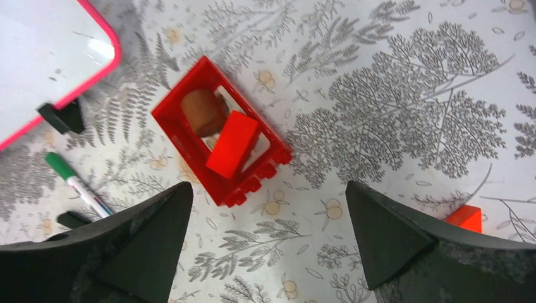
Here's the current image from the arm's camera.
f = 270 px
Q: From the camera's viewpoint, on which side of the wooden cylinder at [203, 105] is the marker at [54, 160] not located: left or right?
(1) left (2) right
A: (2)
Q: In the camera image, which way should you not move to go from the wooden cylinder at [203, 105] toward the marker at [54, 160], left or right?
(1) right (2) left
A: (1)
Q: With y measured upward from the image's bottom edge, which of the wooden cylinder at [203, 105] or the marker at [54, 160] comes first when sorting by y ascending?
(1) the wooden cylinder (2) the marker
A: (2)
